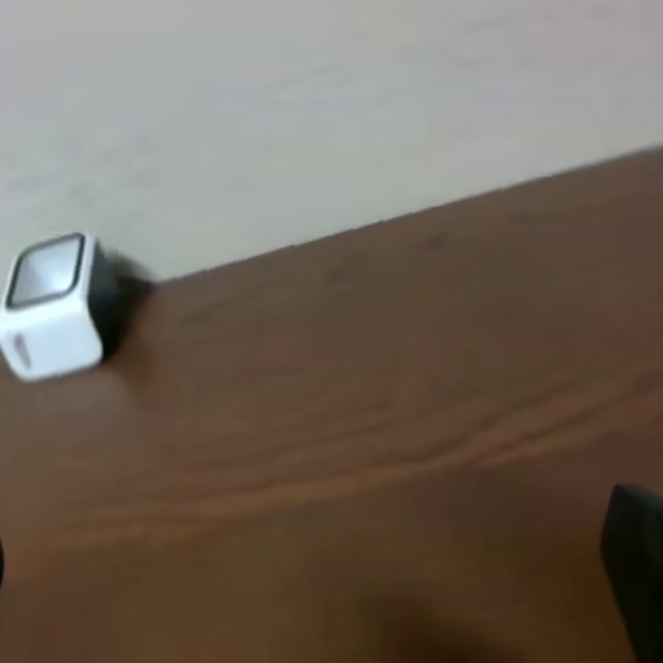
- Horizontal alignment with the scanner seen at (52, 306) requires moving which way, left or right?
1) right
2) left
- 2)
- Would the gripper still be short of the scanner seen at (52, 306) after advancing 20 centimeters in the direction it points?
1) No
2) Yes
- 2)
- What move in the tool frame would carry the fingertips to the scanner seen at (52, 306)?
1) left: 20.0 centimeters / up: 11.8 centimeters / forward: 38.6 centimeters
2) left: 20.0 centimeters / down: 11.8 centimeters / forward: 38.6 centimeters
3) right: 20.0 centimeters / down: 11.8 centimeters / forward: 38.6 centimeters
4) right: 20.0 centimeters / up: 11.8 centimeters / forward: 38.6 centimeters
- 2)
